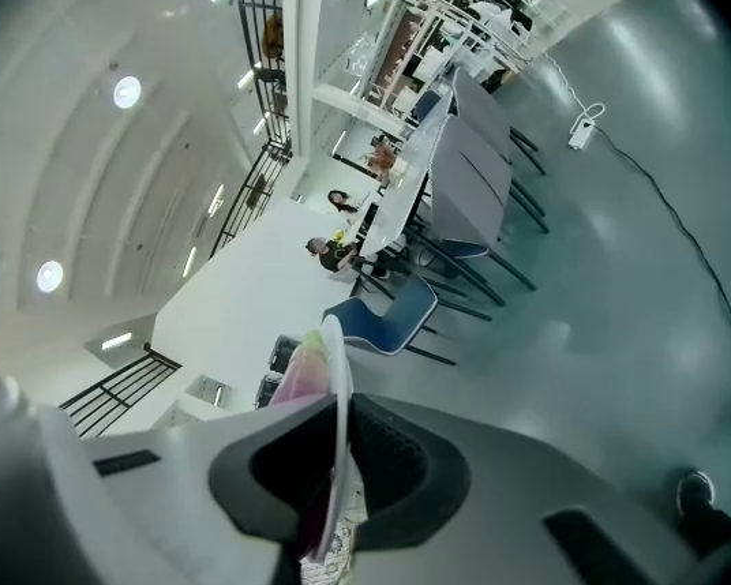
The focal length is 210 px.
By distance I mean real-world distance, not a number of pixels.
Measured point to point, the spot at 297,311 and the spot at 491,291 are 11.3 ft apart.
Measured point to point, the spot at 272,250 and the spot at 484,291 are 11.9 ft apart.
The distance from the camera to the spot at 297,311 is 12.6 ft.
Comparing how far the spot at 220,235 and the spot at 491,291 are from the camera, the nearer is the spot at 491,291.
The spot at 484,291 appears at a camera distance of 3.3 ft.
